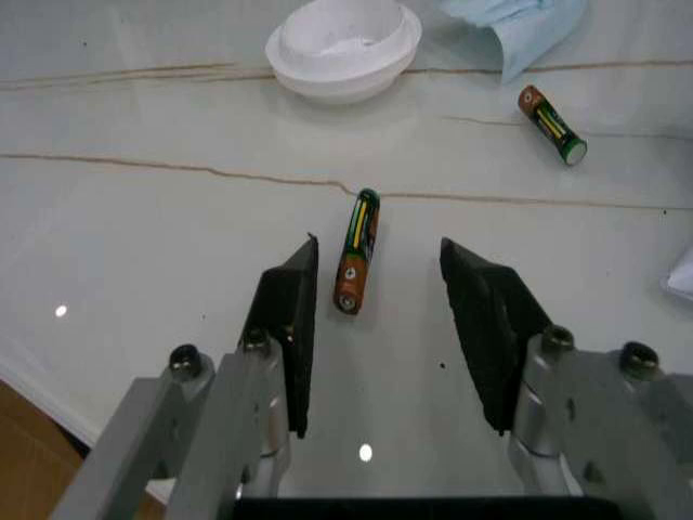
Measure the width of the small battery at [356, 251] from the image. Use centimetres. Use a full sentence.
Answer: A grasp on the small battery at [356, 251] requires a jaw opening of about 1.1cm.
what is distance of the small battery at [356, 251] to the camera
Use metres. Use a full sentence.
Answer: From the lens, the small battery at [356, 251] is about 0.125m away.
